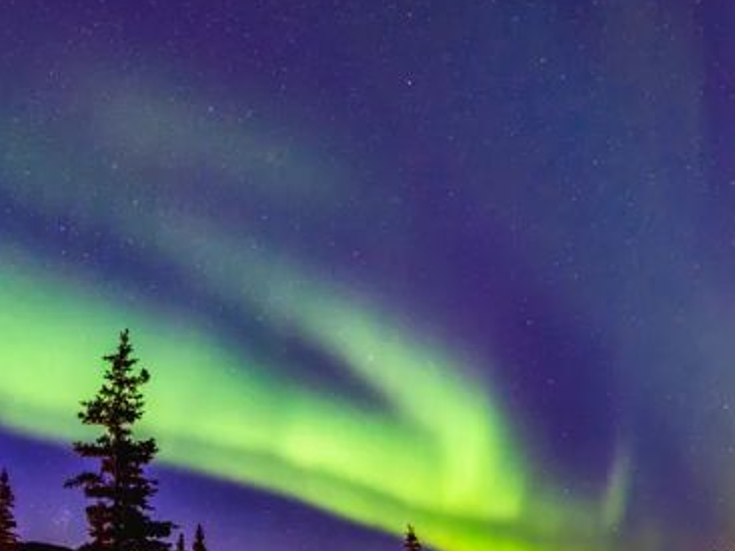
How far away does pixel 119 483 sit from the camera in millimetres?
24753

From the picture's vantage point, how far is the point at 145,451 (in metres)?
24.9

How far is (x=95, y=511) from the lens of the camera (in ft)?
79.8

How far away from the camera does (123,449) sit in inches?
979

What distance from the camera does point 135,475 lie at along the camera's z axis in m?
24.9

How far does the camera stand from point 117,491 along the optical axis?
2462cm

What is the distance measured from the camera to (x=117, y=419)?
82.5 feet
